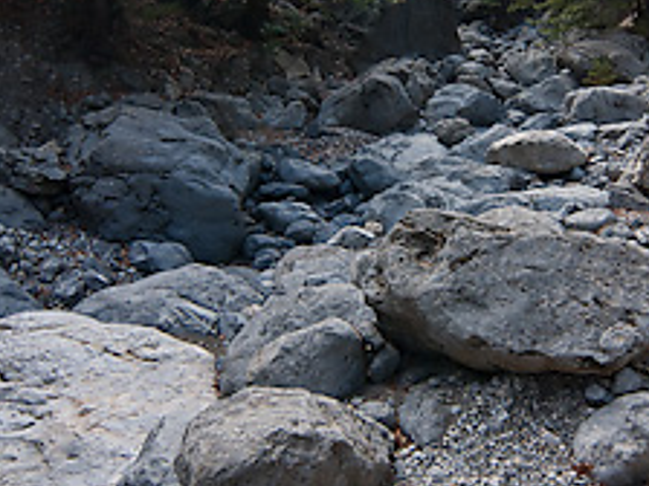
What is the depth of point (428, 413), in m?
3.379
